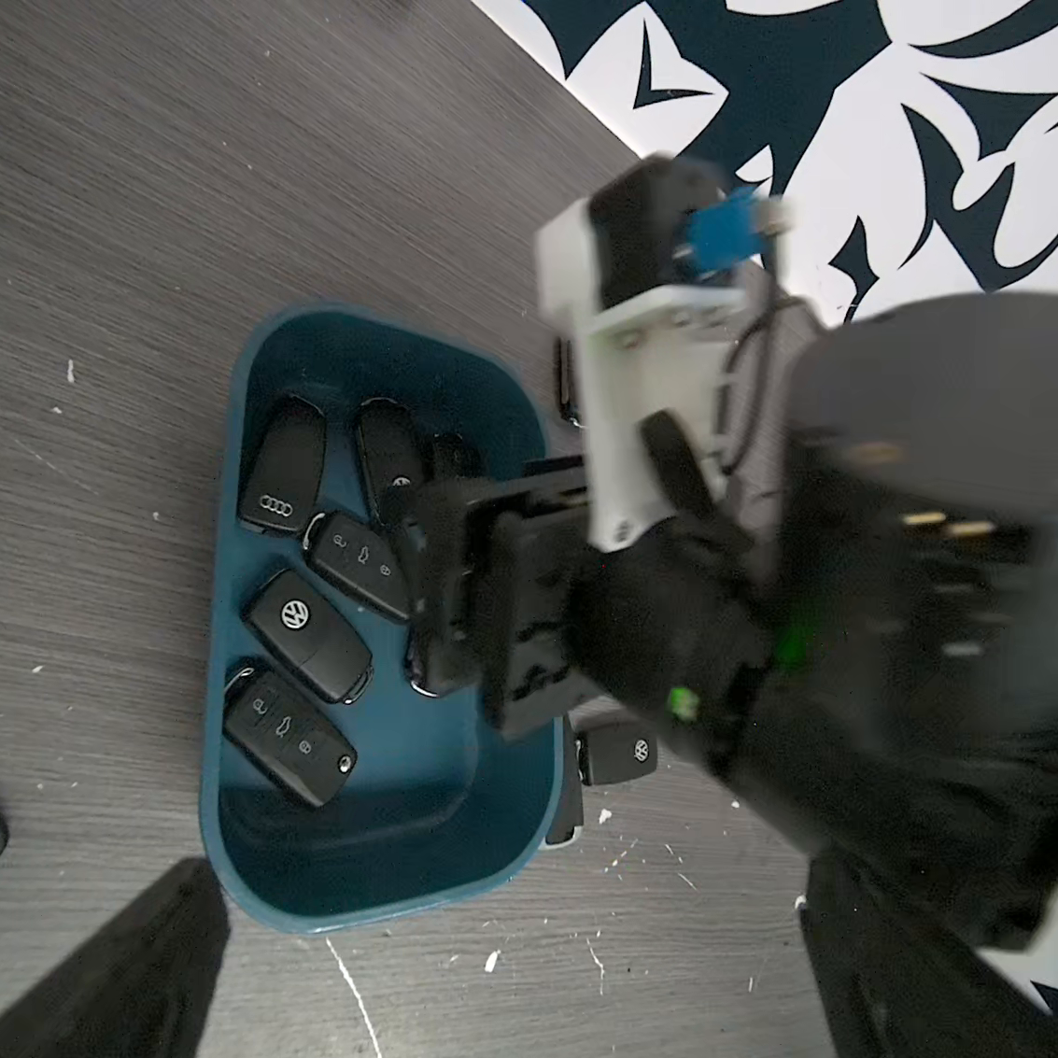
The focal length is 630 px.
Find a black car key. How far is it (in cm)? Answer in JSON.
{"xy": [302, 627], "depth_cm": 29.5}
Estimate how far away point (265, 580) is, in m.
0.304
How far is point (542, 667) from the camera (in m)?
0.180
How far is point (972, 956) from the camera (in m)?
0.069
